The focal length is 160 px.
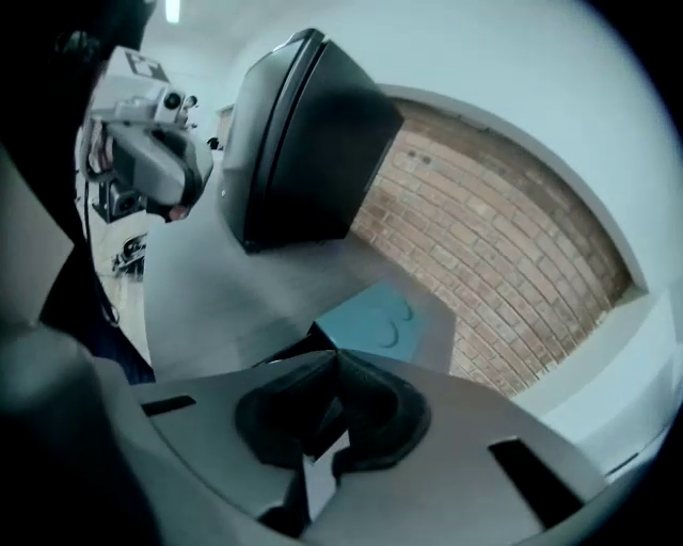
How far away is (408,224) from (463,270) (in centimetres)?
29.9

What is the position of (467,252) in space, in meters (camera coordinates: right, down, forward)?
(0.499, -0.071, 0.528)

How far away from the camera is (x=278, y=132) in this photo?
0.761 feet

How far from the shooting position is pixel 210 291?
260mm

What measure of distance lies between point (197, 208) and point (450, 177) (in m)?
0.93

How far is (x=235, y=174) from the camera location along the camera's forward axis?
12.88 inches

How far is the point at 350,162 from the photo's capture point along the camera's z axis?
38.7cm

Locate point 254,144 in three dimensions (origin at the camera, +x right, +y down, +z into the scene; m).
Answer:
(-0.168, -0.250, 0.250)

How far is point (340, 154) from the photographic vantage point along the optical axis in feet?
1.15

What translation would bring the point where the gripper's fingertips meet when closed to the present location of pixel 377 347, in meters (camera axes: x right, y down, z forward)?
(0.066, 0.067, 0.129)

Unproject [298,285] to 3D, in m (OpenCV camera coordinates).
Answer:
(-0.097, 0.035, 0.373)

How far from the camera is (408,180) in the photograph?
612mm

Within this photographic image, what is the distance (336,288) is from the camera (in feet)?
1.39

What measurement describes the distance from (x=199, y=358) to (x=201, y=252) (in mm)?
254

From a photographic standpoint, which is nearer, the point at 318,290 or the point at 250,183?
the point at 250,183

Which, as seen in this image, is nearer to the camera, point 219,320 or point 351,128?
point 219,320

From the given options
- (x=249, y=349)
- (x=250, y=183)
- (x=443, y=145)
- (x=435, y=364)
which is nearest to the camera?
(x=249, y=349)

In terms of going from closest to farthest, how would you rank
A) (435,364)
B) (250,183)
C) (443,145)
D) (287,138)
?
(287,138), (250,183), (435,364), (443,145)

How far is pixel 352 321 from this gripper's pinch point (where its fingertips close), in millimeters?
159

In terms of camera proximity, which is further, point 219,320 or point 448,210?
point 448,210

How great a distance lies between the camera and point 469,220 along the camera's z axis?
1.647 ft

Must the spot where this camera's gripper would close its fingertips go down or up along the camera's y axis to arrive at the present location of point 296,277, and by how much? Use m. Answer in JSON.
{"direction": "up", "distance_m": 0.035}

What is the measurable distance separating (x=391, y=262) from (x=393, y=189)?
1.098ft

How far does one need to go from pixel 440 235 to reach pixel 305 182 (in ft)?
1.78

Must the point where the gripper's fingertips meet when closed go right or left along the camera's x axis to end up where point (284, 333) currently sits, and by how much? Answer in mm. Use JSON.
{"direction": "left", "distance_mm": 92}

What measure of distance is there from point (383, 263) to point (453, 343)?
39.3 centimetres

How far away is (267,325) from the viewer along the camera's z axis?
10.49 inches
